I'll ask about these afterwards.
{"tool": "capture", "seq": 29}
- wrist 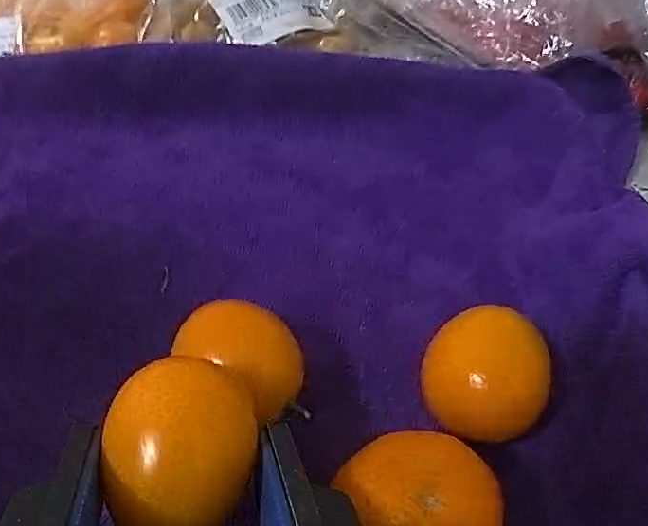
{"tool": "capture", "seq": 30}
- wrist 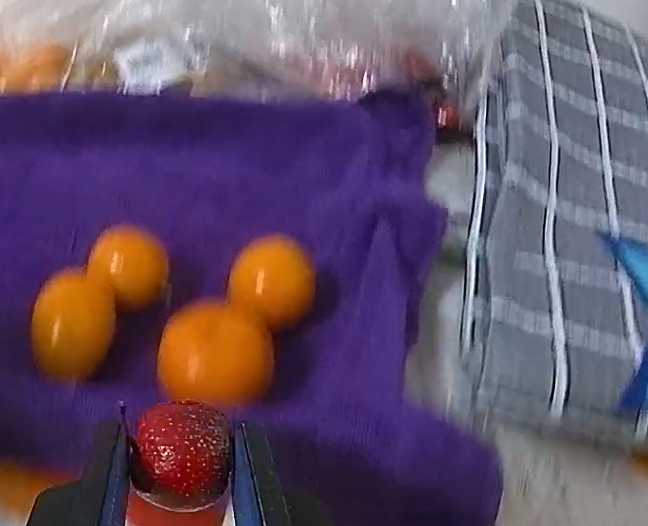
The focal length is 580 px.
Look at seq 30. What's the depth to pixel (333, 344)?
around 8.8 inches
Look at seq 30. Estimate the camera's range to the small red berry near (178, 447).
around 4.1 inches
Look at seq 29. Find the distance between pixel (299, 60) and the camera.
around 8.8 inches
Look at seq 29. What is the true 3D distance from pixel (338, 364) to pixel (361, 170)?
around 3.4 inches
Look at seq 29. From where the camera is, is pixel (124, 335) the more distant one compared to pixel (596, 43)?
nope
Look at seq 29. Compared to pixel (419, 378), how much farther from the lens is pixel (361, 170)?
around 2.4 inches
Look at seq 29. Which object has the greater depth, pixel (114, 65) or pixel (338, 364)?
pixel (114, 65)
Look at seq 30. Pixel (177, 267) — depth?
around 9.9 inches
